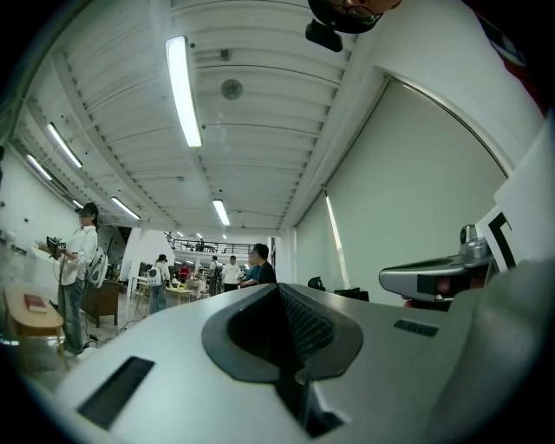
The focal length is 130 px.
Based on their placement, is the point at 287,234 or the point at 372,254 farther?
the point at 287,234

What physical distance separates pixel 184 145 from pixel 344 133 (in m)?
2.550

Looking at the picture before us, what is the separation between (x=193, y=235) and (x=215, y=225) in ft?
2.861

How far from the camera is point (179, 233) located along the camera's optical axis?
4.099 m

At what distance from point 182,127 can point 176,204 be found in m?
3.015

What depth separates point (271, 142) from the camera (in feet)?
6.671

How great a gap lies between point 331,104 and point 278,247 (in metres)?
4.068

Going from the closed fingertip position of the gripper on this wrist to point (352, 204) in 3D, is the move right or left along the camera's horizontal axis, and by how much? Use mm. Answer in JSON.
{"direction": "right", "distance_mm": 1105}

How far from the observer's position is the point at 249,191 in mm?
3191

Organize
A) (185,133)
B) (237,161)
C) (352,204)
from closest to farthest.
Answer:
(185,133)
(352,204)
(237,161)

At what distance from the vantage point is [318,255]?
2.604 m

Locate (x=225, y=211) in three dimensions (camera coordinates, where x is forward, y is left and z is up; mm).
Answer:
(3274, 1337, 220)

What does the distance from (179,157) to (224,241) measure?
2.945 metres

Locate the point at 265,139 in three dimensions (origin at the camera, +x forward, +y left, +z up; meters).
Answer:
(1.970, 0.174, 1.341)

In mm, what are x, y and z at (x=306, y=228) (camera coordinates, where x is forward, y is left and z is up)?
(3335, -788, -233)

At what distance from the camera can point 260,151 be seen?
7.156 ft

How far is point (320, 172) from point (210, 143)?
6.587ft

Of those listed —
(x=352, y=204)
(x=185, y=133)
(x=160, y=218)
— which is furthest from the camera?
(x=160, y=218)

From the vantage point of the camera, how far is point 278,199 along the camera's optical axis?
3.584 metres

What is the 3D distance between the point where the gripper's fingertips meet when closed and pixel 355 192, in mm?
1990

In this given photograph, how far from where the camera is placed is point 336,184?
2130 mm

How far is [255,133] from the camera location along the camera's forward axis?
1.855 m

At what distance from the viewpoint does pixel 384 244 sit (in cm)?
118.6

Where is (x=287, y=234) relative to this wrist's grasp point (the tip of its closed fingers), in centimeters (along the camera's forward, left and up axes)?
(412.7, -36.0, -44.0)

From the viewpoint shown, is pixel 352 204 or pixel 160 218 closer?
pixel 352 204

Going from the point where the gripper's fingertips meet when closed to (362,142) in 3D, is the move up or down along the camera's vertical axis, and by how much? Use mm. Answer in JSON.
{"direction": "up", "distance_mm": 1122}

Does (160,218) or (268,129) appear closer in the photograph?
(268,129)
